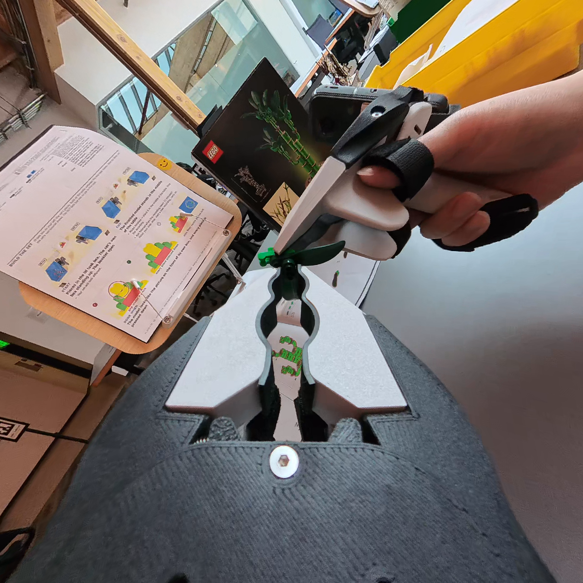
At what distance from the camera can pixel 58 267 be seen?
1.292 feet

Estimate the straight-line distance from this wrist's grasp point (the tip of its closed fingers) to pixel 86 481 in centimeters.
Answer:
12.3

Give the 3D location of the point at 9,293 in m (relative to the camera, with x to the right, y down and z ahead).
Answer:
(-3.700, 0.022, 3.207)

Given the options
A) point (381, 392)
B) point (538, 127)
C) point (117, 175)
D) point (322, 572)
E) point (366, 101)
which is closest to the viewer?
point (322, 572)

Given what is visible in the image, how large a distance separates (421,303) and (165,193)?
1.555 feet

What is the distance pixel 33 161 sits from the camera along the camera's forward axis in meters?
0.447

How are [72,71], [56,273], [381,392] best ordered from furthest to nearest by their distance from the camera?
[72,71]
[56,273]
[381,392]

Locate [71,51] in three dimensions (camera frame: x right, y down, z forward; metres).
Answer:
(-2.815, -3.072, 3.130)

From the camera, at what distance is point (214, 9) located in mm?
4351

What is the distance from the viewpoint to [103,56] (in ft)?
10.861

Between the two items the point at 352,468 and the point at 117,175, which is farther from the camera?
the point at 117,175

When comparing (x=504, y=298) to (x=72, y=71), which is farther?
(x=72, y=71)

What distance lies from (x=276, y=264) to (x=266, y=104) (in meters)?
0.395

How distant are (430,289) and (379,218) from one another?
16.0 cm

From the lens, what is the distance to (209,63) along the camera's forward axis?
14.117 ft

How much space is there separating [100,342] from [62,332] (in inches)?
18.71

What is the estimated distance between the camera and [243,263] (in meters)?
2.855

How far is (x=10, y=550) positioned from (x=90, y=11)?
446.8cm

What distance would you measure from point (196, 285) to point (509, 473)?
444 mm

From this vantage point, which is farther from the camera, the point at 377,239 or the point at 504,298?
the point at 504,298

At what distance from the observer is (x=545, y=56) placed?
0.923 feet

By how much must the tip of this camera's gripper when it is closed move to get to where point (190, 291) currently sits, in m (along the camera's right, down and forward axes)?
(-0.179, 0.015, 0.284)

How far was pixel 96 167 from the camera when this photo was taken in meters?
0.436

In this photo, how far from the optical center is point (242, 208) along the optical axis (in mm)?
1890

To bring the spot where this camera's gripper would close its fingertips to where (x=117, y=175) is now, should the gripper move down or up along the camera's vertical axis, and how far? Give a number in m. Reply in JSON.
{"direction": "up", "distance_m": 0.197}

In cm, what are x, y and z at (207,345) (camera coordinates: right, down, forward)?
(-2.8, 1.8, 8.3)

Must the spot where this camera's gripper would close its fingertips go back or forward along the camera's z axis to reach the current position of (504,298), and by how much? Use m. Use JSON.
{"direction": "forward", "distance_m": 0.055}
